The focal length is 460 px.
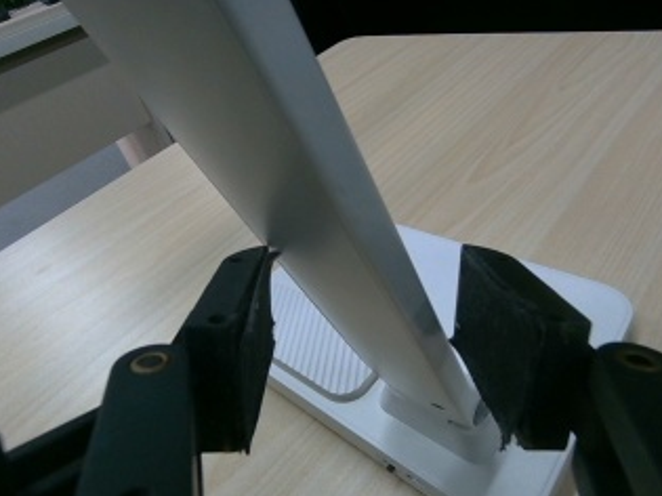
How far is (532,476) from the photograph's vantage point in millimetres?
154

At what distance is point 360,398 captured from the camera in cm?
19.1

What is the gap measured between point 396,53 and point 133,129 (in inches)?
52.77

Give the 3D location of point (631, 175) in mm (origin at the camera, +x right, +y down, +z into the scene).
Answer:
(186, -45, 281)

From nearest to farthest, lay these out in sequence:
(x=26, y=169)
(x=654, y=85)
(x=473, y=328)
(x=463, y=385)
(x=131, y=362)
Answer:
(x=131, y=362), (x=473, y=328), (x=463, y=385), (x=654, y=85), (x=26, y=169)

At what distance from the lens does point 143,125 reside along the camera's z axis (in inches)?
65.11

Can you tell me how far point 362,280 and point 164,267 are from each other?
0.850 feet

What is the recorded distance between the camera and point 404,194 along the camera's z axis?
12.84 inches

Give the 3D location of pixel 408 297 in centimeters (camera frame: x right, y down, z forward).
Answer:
(1.9, 1.2, 11.2)

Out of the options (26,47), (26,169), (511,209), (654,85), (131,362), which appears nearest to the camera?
(131,362)

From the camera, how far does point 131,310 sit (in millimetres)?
306

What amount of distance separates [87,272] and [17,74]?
1318 millimetres

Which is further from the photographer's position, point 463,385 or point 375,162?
point 375,162

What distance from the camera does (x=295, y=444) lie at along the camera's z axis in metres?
0.202

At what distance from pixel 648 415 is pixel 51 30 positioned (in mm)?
1657

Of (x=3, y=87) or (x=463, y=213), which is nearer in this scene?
(x=463, y=213)

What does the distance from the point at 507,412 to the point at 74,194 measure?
2497mm

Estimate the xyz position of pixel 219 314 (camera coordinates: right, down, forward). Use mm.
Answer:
(-19, 11, 78)

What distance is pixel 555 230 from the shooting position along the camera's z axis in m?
0.262

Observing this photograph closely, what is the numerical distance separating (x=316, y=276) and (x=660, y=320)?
0.182 meters

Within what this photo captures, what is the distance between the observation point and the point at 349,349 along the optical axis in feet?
0.676

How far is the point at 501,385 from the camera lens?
8.5 cm

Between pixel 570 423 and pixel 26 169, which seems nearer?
pixel 570 423
